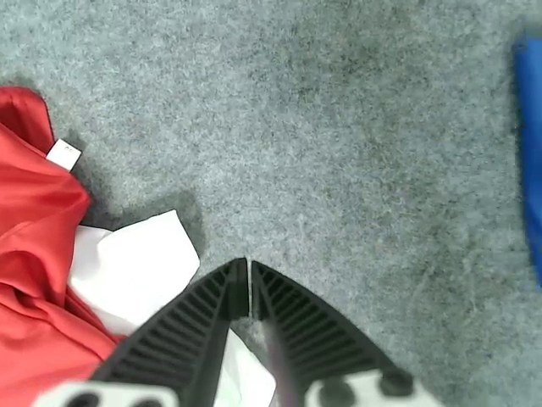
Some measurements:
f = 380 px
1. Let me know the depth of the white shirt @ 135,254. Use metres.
0.212
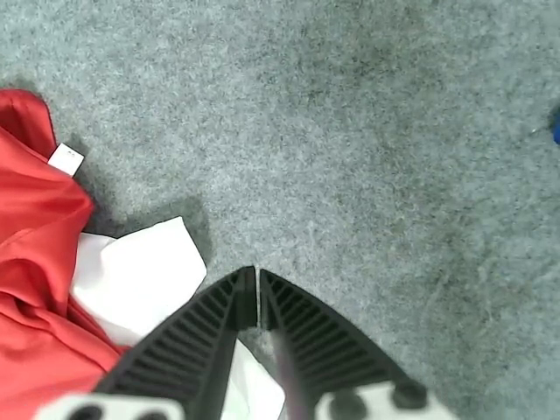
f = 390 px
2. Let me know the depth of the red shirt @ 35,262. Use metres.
0.191
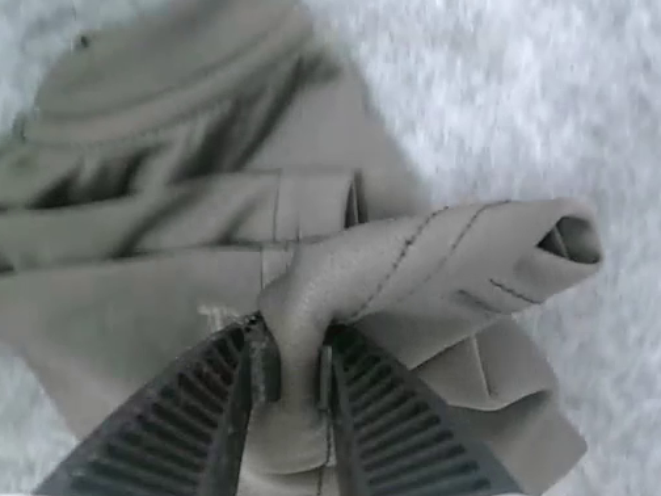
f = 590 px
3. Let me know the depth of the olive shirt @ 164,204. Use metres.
0.154
